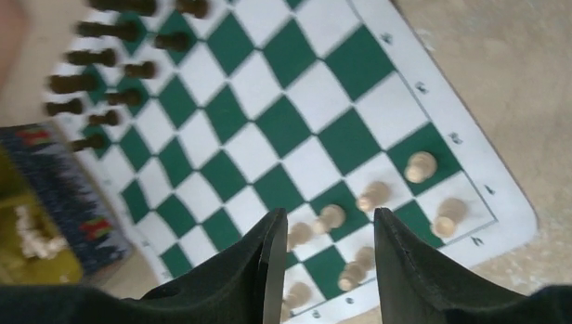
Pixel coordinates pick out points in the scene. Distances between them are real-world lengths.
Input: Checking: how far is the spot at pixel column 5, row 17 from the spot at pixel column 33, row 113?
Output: About 9.8 centimeters.
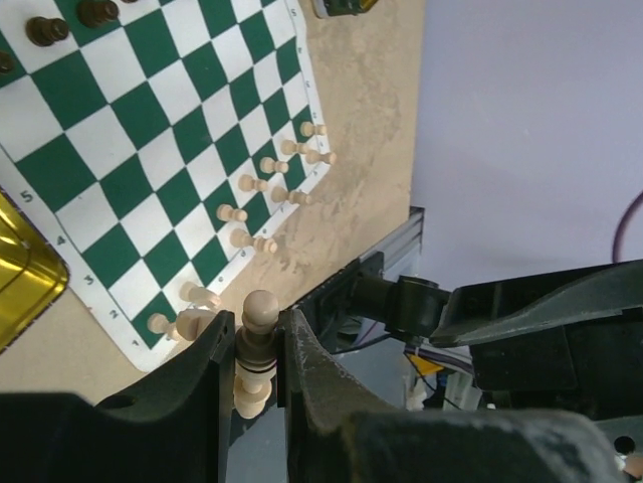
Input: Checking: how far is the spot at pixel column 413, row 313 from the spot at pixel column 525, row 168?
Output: About 35.9 centimeters.
